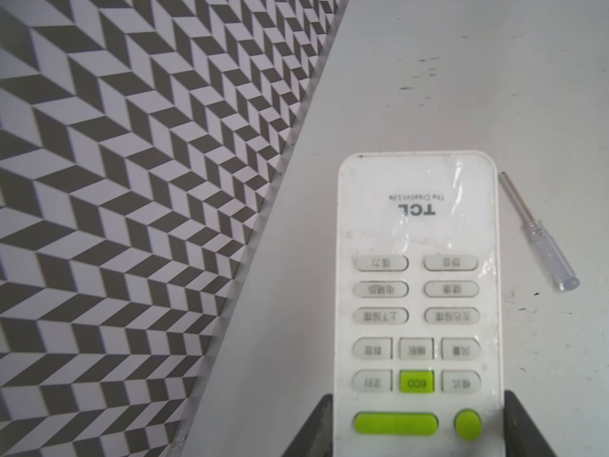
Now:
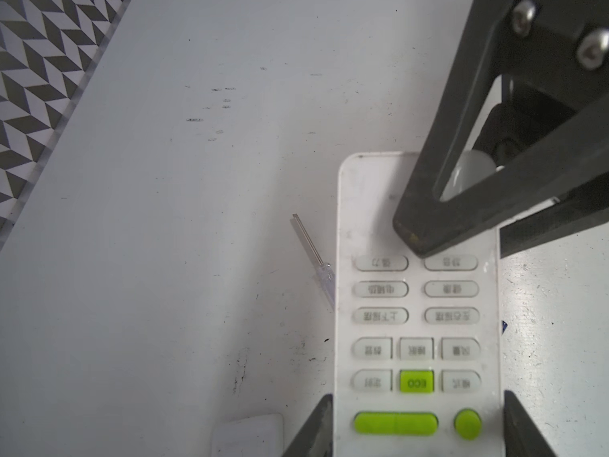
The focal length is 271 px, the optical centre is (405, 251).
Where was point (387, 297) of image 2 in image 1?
moved
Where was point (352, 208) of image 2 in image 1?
moved
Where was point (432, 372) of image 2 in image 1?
moved
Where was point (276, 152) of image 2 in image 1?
[480, 114]
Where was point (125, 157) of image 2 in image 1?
[354, 121]
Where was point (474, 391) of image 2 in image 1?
moved
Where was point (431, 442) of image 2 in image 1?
moved
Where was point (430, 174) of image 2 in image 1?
moved
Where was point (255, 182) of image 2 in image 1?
[461, 142]
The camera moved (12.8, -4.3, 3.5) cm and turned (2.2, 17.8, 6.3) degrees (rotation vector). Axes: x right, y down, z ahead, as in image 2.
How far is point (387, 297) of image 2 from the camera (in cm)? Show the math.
Same point in image 1: it moved, so can't triangulate
Estimated depth: about 8.7 cm
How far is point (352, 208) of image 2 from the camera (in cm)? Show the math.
Same point in image 1: it moved, so can't triangulate
Estimated depth: about 9.1 cm
